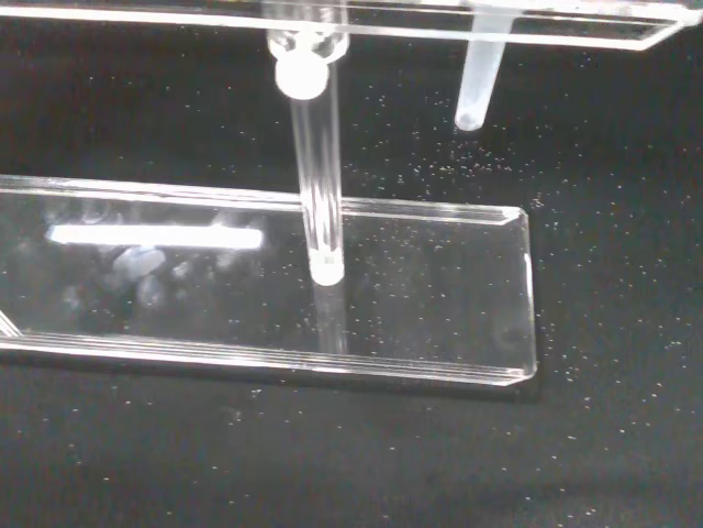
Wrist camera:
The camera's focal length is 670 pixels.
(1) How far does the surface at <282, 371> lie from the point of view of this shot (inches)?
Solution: 12.2 in, roughly.
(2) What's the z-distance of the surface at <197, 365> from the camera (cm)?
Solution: 31.1 cm.
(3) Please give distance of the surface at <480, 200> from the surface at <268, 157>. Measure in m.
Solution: About 0.122 m, straight-line.
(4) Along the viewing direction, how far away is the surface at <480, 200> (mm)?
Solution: 365 mm, roughly.
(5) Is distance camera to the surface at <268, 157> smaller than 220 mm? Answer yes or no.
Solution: No.
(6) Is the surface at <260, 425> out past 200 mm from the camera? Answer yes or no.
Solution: Yes.
